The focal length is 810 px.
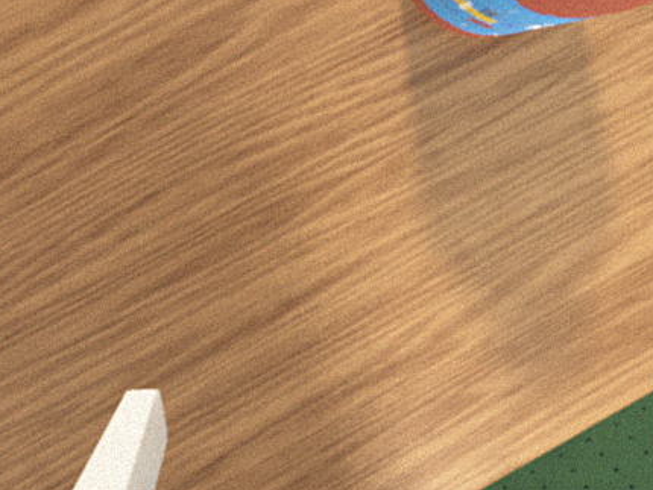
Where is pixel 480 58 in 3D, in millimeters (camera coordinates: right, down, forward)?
(57, -69, 294)

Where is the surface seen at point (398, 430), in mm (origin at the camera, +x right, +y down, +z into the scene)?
(29, 73, 320)

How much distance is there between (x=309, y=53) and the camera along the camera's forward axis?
0.946ft

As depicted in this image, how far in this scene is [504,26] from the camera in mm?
243

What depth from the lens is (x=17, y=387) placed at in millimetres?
303

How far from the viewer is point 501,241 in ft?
1.011

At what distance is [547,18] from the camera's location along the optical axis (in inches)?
8.27

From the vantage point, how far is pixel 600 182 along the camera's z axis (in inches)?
12.08

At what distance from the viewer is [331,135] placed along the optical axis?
295 millimetres

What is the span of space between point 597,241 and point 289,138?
12.6 cm

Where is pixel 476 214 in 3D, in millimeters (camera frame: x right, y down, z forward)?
(57, -12, 305)

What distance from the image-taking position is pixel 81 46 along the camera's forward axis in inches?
11.09

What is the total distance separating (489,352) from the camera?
1.039ft

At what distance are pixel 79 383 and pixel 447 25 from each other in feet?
0.611
